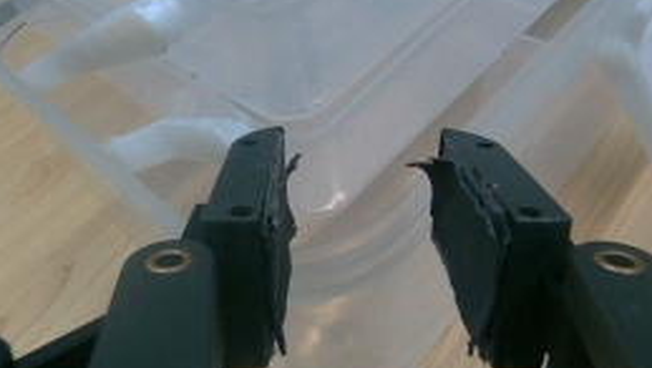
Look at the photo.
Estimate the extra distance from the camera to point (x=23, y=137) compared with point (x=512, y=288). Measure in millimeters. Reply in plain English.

Relative to the camera, point (x=23, y=137) is deeper than point (x=512, y=288) by 230 millimetres.

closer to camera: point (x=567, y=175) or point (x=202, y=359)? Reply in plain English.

Comparing point (x=567, y=175) and point (x=202, y=359), the smaller distance from the camera belongs to point (x=202, y=359).

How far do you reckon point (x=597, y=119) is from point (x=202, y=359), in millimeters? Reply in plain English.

The distance from point (x=597, y=119) to point (x=202, y=359) is 238 millimetres.

